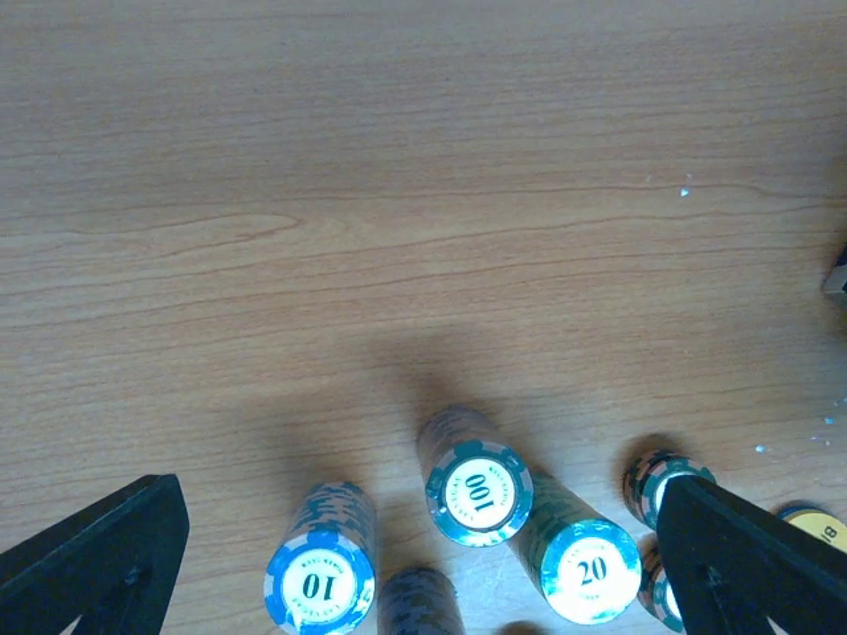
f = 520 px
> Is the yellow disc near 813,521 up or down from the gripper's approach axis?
Down.
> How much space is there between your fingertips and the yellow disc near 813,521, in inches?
10.7 in.
